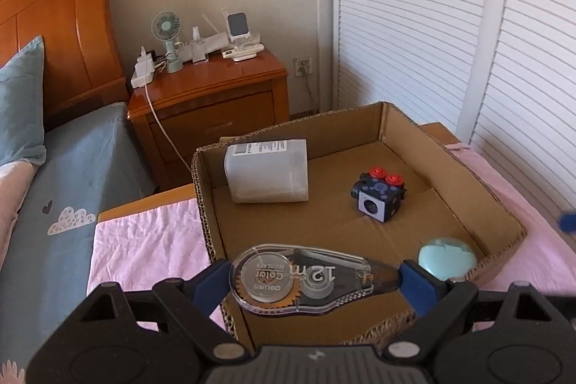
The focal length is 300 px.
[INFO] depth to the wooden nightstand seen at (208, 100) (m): 0.76
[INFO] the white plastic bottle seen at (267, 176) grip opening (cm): 8
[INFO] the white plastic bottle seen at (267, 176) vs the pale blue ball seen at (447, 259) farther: white plastic bottle
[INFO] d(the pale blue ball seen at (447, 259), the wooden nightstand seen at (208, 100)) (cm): 73
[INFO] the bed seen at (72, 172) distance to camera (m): 0.53
